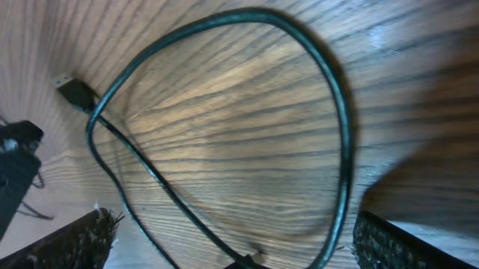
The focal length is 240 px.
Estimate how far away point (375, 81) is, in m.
0.078
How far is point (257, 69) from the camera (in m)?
0.099
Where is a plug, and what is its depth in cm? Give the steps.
Pixel: (75, 90)
Edges: (67, 100), (83, 82)
Size in the image = √((83 − 67)² + (100 − 82)²) = 24 px
True size ≈ 1.8 cm
Distance from the camera = focal length × true size ÷ size in the image = 240 × 1.8 ÷ 24 = 18.0 cm
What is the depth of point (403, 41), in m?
0.070
